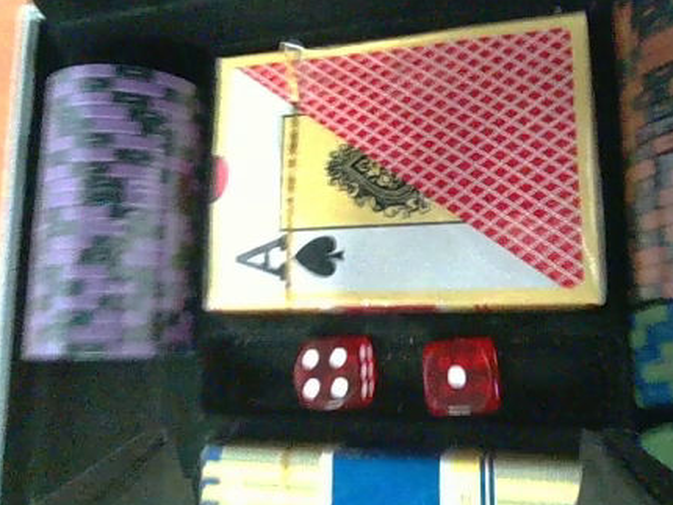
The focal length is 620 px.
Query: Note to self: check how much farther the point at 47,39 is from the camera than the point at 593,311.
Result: 1.7 in.
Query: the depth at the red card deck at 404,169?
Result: 5.4 in.
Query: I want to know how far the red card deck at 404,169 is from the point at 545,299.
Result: 1.7 in.
